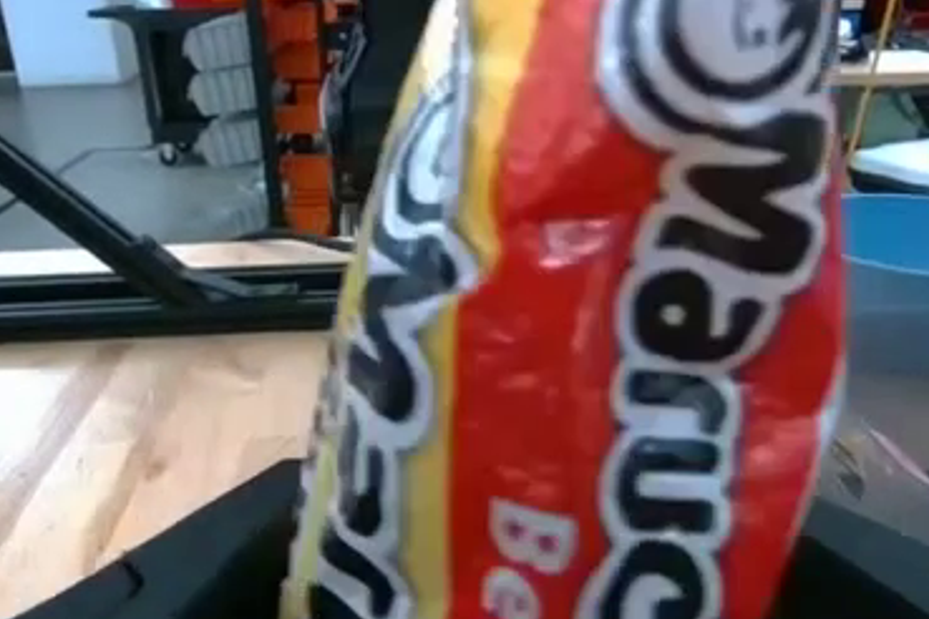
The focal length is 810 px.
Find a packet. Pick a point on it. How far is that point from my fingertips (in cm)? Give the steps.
Where the fingertips would meet: pixel (500, 486), depth ≈ 10.9 cm
Packet: pixel (623, 323), depth ≈ 6.2 cm
Ahead = object depth - fingertip depth = 6.2 - 10.9 = -4.7 cm
Right of the fingertips ≈ 0.5 cm
Down from the fingertips ≈ -2.0 cm
Total distance = √(ahead² + right² + down²) = √((-4.7)² + 0.5² + (-2.0)²) = 5.1 cm
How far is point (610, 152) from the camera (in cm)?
6.0
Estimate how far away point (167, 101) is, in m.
3.625
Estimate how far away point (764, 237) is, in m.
0.062
